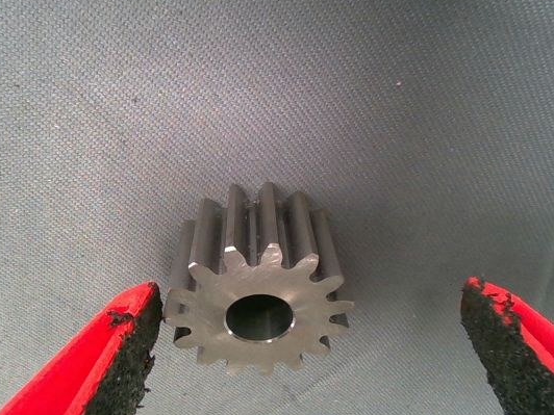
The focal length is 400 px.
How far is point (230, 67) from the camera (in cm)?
8.4
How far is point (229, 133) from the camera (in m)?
0.092
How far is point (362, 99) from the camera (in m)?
0.090
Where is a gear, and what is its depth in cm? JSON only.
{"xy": [249, 309], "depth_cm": 9.6}
